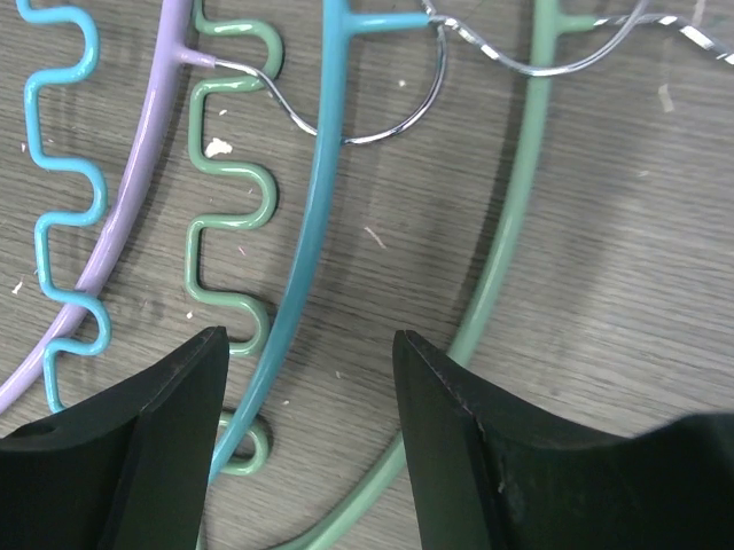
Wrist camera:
Question: Looking at this photo, what's the depth of the surface at (330, 158), in cm?
Answer: 15.2 cm

Question: The surface at (559, 387) or the surface at (98, 408): which one is farther away from the camera?
Answer: the surface at (559, 387)

Question: Please verify whether the lens is less than 10 cm from the surface at (494, 449).
Answer: yes

Question: How far does the surface at (146, 434) lie from the point of view of this shot, in cm?
Answer: 7.5 cm

Question: What's the distance to the surface at (236, 366) from the camera position, in cm?
Answer: 18.3 cm

Question: I need to know if the surface at (614, 104) is closer than 7 cm to the camera.
Answer: no

Question: Not the pixel distance, the real one: how far is the surface at (236, 366) from the surface at (614, 104), in cm?
Answer: 15.3 cm

